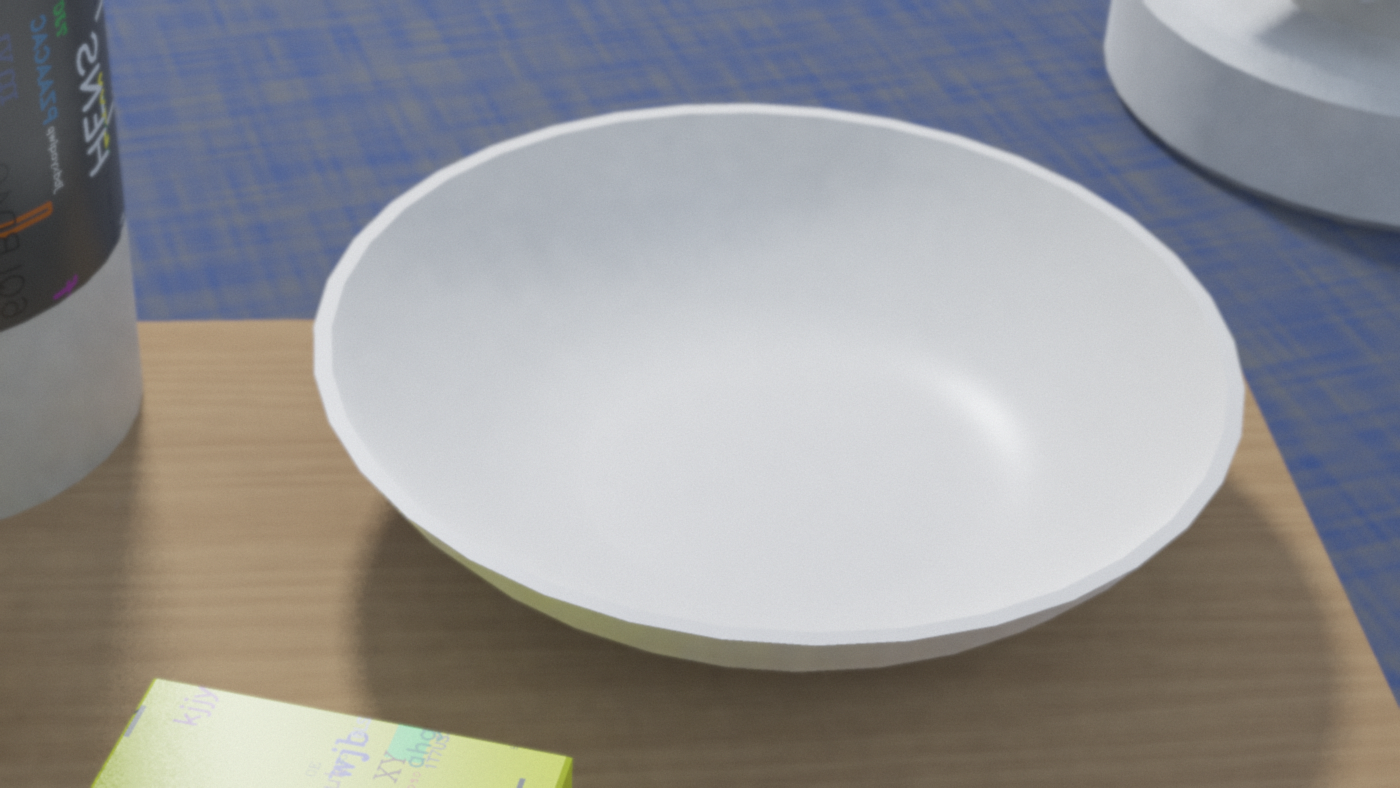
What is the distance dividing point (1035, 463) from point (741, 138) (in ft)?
0.318

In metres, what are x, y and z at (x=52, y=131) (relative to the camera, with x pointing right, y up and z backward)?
(-0.111, 0.045, -0.418)

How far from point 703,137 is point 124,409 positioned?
5.16 inches

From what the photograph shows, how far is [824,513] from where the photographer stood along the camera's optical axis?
0.455 m

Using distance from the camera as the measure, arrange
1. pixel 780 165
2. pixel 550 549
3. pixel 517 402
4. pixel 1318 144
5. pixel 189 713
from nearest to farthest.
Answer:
pixel 189 713 < pixel 550 549 < pixel 517 402 < pixel 780 165 < pixel 1318 144

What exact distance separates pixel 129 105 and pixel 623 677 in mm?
225

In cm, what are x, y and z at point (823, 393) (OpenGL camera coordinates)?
(2.5, 0.0, -48.6)

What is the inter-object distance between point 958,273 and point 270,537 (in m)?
0.150

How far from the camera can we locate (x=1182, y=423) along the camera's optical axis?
0.444 m

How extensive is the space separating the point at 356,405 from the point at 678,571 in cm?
6.5

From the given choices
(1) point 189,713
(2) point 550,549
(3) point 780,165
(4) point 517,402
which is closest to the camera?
(1) point 189,713

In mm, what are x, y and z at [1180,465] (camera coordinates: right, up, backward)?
(86, -13, -433)

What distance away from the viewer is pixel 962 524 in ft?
1.491

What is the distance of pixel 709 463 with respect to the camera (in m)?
0.466

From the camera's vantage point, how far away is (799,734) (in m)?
0.413

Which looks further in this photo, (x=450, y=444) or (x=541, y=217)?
(x=541, y=217)

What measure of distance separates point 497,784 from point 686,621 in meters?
0.041

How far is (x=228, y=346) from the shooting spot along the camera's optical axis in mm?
496

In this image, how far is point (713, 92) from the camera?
591mm

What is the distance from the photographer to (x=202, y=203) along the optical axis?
1.770ft

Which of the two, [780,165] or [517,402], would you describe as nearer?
[517,402]

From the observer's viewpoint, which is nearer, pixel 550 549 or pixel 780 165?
pixel 550 549

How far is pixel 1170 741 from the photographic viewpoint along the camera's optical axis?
0.416 meters
